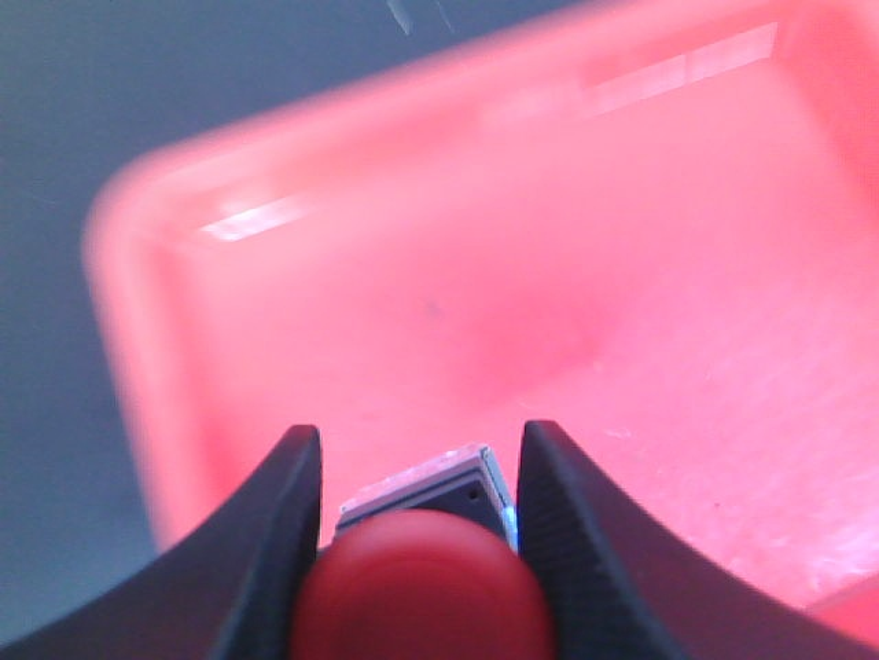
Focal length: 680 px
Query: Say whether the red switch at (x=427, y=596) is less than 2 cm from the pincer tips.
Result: no
